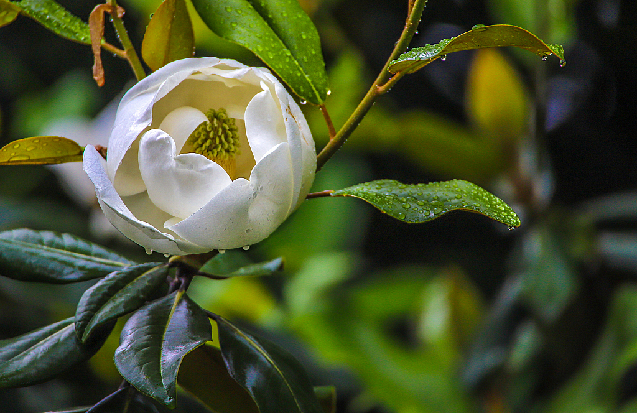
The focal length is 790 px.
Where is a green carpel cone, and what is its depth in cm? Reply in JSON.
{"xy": [217, 139], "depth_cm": 44.9}
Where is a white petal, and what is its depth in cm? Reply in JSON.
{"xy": [244, 206], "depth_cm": 39.8}
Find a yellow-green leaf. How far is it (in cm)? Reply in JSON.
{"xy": [475, 42], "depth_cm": 41.9}
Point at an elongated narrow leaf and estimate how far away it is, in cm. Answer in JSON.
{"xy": [430, 199], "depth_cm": 44.0}
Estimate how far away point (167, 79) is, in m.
0.420
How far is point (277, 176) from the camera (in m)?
0.405
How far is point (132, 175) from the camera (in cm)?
43.7
